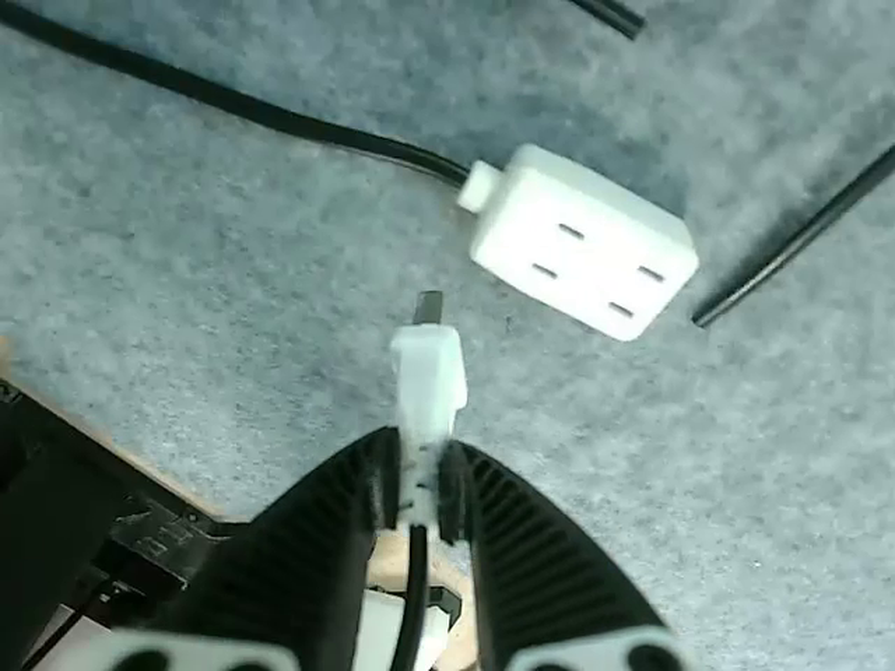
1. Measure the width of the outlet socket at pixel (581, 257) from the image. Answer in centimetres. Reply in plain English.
The width of the outlet socket at pixel (581, 257) is 3.3 cm.
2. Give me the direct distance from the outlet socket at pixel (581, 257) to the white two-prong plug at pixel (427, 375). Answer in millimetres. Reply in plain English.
Measured point to point, the outlet socket at pixel (581, 257) and the white two-prong plug at pixel (427, 375) are 46 mm apart.
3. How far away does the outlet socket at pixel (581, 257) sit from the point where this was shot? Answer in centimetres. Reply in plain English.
The range from the camera to the outlet socket at pixel (581, 257) is 14.6 cm.
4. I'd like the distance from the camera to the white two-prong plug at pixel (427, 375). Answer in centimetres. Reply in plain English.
Measured from the camera, the white two-prong plug at pixel (427, 375) is 13.1 cm away.
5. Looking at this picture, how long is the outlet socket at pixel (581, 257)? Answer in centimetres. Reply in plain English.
The length of the outlet socket at pixel (581, 257) is about 5.6 cm.
